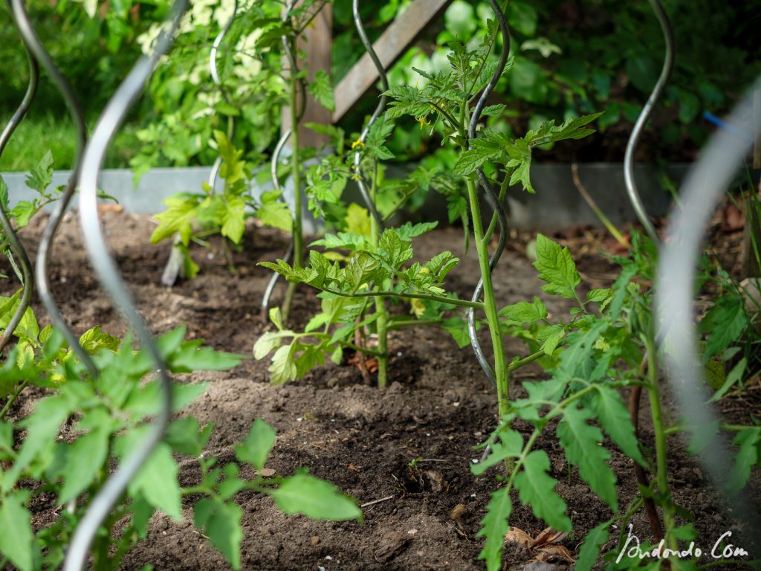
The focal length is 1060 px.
Depth check: which is nearer the camera, the blurred metal spiral rod seen at (290,246) or the green tomato leaf seen at (588,453)?
Options: the green tomato leaf | the blurred metal spiral rod
Answer: the green tomato leaf
Depth check: which is nearer the camera, the spot at pixel (428,99) or the green stem seen at (295,183)?
Options: the green stem seen at (295,183) | the spot at pixel (428,99)
Answer: the spot at pixel (428,99)
does the spot at pixel (461,409) sit further than 3 m away from the lens
Options: No | Yes
Answer: No
How far from the camera would you say the spot at pixel (250,398) is?
Options: 5.30 m | 10.62 m | 2.64 m | 1.32 m
Answer: 1.32 m
Tell me how far into the scene the spot at pixel (414,434) sits, measured from the camera.
Options: 2.54 m | 1.26 m | 0.62 m
Answer: 1.26 m
